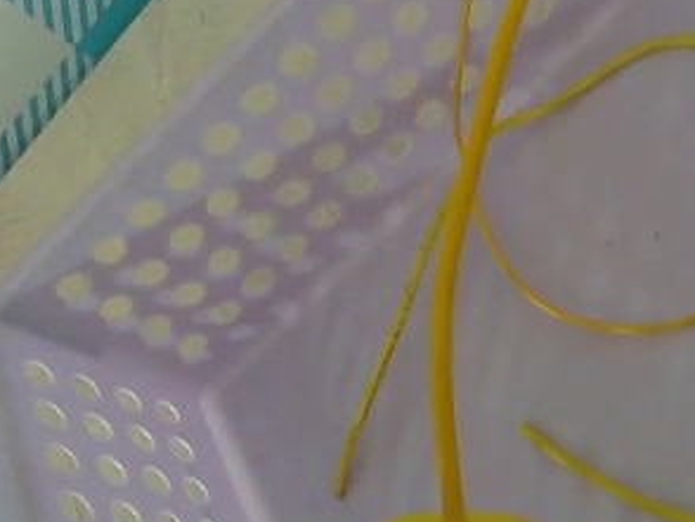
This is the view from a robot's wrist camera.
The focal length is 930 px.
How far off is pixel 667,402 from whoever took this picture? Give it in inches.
8.6
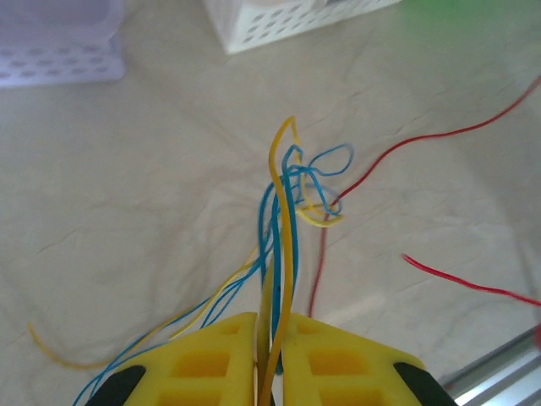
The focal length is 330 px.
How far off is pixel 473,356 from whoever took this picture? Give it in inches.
12.6
